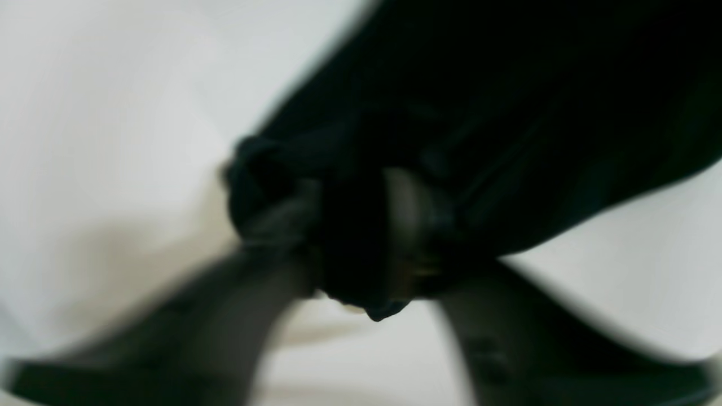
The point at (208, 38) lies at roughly 13.5 cm from the camera.
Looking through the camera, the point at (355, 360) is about 21.0 cm away.
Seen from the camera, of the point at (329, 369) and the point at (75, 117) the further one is the point at (329, 369).
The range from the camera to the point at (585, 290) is 14.8 cm.
